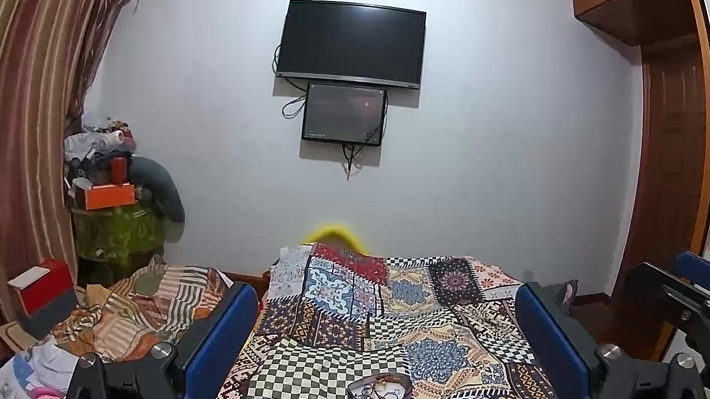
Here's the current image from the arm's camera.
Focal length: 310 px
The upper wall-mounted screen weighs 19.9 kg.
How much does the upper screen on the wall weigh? The upper screen weighs 19.9 kg.
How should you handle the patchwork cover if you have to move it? Pinch an edge and lift slowly.
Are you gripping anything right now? No, none of the jaws in view is gripping anything.
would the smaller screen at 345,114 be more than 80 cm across No.
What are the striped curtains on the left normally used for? Covering a window and blocking light.
